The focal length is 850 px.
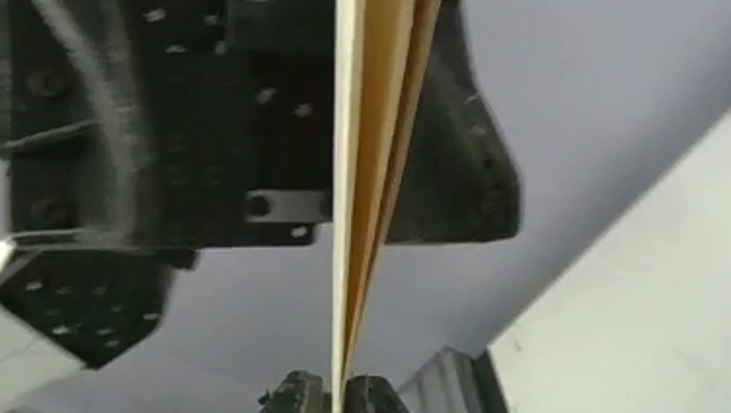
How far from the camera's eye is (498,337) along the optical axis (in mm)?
801

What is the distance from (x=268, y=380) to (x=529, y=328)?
260 millimetres

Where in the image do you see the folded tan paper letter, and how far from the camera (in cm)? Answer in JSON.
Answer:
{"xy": [379, 57], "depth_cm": 12.7}

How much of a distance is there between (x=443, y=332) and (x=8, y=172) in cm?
63.8

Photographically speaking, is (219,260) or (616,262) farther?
(219,260)

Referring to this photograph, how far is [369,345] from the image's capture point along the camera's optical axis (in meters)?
0.803

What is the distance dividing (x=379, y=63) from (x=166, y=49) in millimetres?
113

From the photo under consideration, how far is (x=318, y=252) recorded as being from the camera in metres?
0.746

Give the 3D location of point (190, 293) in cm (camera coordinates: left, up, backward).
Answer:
(15.8, -7.9, -75.8)

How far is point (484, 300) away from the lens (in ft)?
2.582

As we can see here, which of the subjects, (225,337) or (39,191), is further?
(225,337)

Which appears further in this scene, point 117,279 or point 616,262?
point 616,262

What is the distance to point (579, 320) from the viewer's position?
67.3 cm

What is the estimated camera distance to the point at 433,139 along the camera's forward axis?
0.185 m

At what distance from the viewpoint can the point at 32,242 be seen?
0.193 meters

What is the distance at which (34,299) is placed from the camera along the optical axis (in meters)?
0.338

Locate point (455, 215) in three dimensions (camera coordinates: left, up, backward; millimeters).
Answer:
(-19, -2, -180)

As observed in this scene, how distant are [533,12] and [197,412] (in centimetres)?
48.5
